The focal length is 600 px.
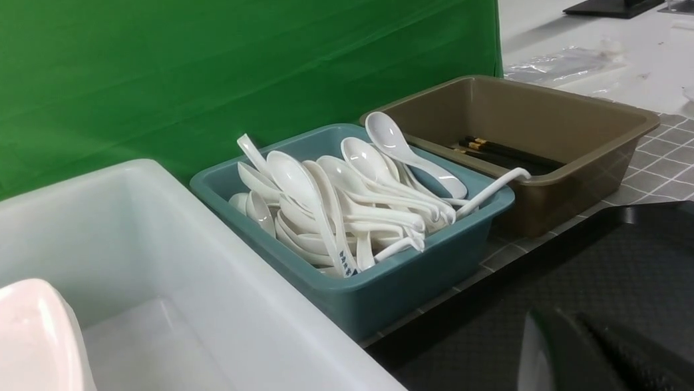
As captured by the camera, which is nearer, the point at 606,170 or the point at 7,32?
the point at 7,32

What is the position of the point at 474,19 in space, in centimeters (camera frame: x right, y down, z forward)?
(18.7, -25.8, 88.3)

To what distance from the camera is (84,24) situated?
57.7cm

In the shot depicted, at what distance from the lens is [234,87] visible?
691 millimetres

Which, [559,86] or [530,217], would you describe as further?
[559,86]

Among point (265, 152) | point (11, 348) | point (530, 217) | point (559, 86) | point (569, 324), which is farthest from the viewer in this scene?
point (559, 86)

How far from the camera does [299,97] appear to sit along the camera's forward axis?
74.6cm

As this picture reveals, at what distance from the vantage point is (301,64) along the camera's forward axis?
734mm

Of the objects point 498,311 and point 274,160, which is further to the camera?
point 274,160

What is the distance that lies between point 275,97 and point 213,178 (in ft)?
0.41

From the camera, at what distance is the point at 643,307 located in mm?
533

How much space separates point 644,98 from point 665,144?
0.18 metres

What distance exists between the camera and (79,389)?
425 mm

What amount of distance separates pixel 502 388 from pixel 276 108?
419 millimetres

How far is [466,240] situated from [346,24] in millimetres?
344

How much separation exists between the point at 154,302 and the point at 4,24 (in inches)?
11.77

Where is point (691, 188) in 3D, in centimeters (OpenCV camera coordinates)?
(39.6, -0.8, 69.8)

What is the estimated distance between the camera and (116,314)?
0.62 metres

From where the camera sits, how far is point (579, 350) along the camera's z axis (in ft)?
0.31

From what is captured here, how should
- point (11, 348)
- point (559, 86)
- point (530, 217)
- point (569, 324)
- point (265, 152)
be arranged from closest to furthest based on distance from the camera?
point (569, 324), point (11, 348), point (530, 217), point (265, 152), point (559, 86)

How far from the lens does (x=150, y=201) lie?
56.5cm

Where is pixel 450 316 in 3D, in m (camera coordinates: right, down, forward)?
(0.095, 0.110, 0.551)

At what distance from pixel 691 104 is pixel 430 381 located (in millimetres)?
677
